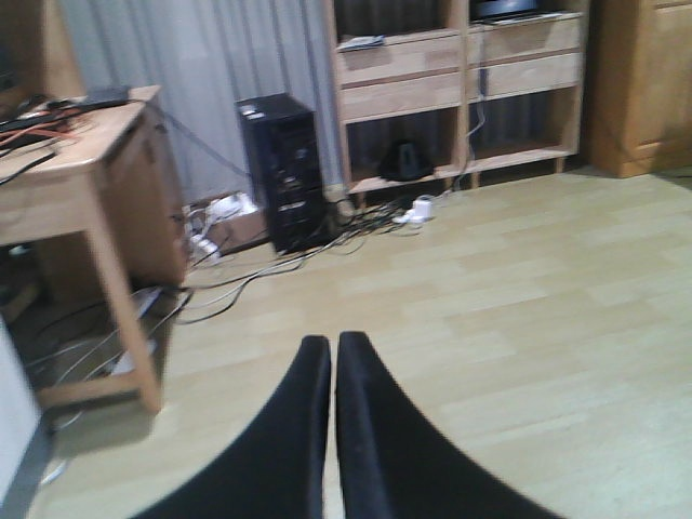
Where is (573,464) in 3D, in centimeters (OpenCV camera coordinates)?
(52.4, 49.5, 118.2)

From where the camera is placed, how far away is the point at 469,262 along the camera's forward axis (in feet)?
6.700

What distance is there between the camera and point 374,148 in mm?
2882

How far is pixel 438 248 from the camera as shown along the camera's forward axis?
217.5 centimetres

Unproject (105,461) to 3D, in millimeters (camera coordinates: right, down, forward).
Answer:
(-575, 562, 1359)

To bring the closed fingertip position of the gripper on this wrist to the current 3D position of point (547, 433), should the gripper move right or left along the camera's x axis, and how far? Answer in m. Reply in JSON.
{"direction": "right", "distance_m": 0.502}

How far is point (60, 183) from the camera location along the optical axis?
4.026 feet

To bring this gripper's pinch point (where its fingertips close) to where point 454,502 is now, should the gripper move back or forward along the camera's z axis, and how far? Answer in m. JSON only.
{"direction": "back", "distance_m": 0.060}

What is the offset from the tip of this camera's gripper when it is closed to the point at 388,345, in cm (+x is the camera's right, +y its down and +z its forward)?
(16.7, 30.0, 152.1)

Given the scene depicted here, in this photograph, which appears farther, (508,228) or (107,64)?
(107,64)

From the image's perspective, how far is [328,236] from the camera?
231.9cm

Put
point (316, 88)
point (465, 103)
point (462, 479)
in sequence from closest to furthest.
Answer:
point (462, 479) → point (465, 103) → point (316, 88)

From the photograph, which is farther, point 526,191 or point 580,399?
point 526,191

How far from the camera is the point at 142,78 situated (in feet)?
8.471

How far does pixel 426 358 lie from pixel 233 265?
1016 mm

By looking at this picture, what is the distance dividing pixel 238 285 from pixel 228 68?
116.0 cm

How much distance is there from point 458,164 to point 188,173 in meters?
1.338

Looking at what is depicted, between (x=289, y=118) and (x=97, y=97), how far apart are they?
2.207 feet

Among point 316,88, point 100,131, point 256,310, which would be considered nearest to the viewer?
point 100,131

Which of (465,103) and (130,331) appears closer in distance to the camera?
(130,331)

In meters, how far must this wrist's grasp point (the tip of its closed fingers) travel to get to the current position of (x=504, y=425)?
1.323

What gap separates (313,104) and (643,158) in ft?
5.332

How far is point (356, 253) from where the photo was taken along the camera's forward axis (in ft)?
7.291

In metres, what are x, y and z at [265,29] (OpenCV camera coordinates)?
(-0.331, -1.008, 2.597)

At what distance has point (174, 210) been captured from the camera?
2191 mm

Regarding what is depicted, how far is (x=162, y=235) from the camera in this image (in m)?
2.088

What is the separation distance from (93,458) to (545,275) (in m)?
1.514
